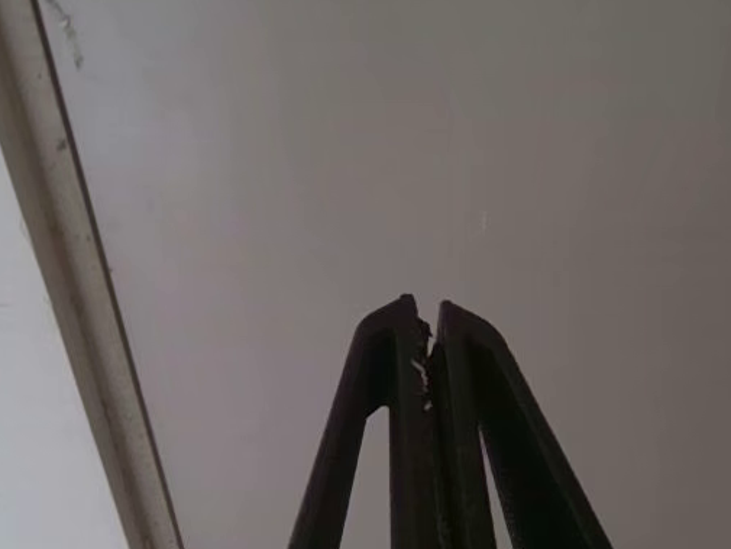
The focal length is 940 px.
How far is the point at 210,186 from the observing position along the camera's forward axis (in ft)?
2.037

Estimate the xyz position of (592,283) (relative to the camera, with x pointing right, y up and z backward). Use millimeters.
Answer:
(154, -7, -651)

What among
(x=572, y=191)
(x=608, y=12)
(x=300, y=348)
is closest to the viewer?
(x=608, y=12)

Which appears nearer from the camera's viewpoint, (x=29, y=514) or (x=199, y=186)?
(x=199, y=186)

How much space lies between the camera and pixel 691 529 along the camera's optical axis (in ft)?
2.587

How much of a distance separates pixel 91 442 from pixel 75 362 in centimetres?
7.5

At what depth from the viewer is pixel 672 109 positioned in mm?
580

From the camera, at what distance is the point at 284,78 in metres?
0.578

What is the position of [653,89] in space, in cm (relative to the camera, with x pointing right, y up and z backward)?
(16.9, 10.8, -57.3)

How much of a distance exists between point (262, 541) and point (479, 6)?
49.5cm

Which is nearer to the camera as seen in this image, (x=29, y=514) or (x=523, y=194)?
(x=523, y=194)

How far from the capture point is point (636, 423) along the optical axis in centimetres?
72.3

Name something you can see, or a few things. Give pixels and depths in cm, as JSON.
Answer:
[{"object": "plain white panel", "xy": [500, 102], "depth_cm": 58.1}]

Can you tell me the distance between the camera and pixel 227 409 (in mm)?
730

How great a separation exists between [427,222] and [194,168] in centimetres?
15.5

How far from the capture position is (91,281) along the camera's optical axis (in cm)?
66.6

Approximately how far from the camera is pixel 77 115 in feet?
1.958

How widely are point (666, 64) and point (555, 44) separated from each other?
66 mm
